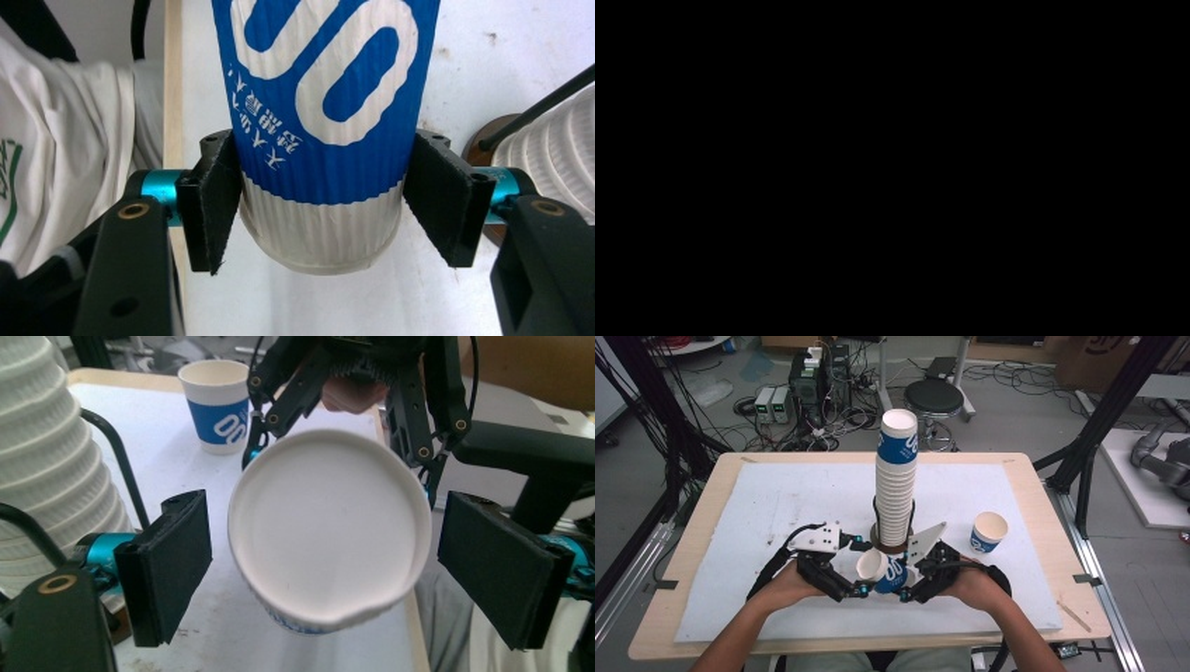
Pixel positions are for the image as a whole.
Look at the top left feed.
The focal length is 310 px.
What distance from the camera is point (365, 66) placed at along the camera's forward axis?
0.240ft

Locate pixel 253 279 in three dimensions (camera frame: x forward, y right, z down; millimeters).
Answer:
(181, -26, 66)

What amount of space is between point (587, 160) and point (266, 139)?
15.3 cm

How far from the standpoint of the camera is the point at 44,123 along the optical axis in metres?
0.232

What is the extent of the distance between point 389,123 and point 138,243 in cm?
6.7

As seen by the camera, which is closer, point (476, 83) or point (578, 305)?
point (578, 305)

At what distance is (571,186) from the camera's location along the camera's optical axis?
149mm

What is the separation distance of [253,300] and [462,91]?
0.215m

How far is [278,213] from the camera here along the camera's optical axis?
96 millimetres

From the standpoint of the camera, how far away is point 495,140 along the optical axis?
0.195 meters

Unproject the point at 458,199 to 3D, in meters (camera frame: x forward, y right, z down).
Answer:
(0.080, 0.043, 0.008)

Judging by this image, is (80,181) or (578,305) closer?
(578,305)

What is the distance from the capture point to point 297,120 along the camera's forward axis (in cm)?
8.0

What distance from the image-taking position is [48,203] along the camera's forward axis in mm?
221

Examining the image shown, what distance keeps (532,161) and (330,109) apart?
153mm

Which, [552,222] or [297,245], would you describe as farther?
[297,245]

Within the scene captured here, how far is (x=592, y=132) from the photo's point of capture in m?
0.137
